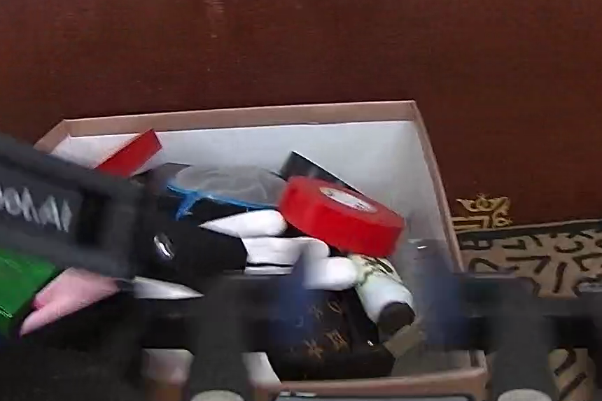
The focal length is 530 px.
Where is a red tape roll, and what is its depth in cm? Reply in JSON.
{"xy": [324, 210], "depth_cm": 27.9}
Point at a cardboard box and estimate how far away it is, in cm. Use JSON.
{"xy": [375, 144], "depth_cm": 40.6}
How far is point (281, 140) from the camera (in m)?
0.405
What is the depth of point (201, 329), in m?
0.075
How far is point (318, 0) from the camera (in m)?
0.391
